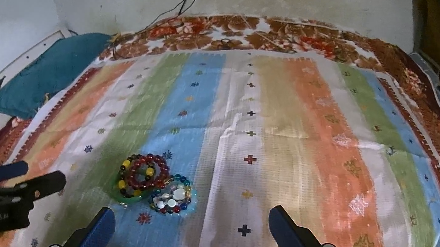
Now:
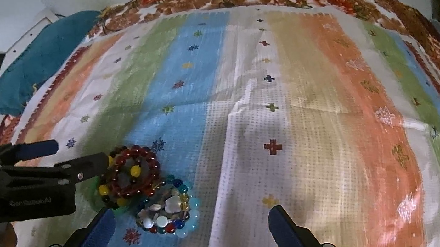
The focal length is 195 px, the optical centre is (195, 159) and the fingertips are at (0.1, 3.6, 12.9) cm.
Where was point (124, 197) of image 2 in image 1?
[140, 189]
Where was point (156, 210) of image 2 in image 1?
[166, 197]
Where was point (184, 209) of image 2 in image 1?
[187, 196]
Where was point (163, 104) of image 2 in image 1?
[170, 126]
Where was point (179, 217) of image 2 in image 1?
[183, 202]
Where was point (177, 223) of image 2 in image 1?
[182, 205]
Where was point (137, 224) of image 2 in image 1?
[150, 208]
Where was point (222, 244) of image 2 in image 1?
[213, 221]
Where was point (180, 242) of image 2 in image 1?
[182, 221]
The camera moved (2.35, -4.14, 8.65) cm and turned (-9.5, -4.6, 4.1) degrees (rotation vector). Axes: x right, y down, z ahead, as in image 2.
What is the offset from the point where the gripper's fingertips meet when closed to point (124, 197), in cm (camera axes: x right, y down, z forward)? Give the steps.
Same point in image 1: (140, 189)
Lens distortion: small
With the camera's turn undone = (140, 189) rotated by (9.5, 4.6, -4.1) degrees = (158, 159)
Shift in y = 159 - 197 = -38 px
Pixels from centre = 159 - 159 = 0 px
Depth = (focal length · move down - pixels from centre · move ahead) / shift = (195 · (-4.14) - 0 · 8.65) / (-38) = (-807.3 - 0) / (-38) = -807.3 / (-38) = 21.2 cm
Right of the camera ≈ -8.1 cm
Down from the camera ≈ 4.5 cm
Offset = (right, down, depth) - fingertips = (-8.1, 4.5, 21.2) - (0.1, 3.6, 12.9) = (-8.2, 0.9, 8.3) cm
Is that point where the fingertips would close? no
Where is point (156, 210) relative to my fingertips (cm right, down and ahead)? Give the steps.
Same point in image 1: (166, 197)
Lens distortion: small
With the camera's turn undone = (166, 197) rotated by (9.5, 4.6, -4.1) degrees = (184, 165)
Shift in y = 165 - 210 = -45 px
Pixels from centre = 165 - 159 = 6 px
Depth = (focal length · move down - pixels from centre · move ahead) / shift = (195 · (-4.14) - 6 · 8.65) / (-45) = (-807.3 - 51.9) / (-45) = -859.2 / (-45) = 19.1 cm
Right of the camera ≈ -3.9 cm
Down from the camera ≈ 5.3 cm
Offset = (right, down, depth) - fingertips = (-3.9, 5.3, 19.1) - (0.1, 3.6, 12.9) = (-4.0, 1.7, 6.2) cm
Is that point where the fingertips would close? no
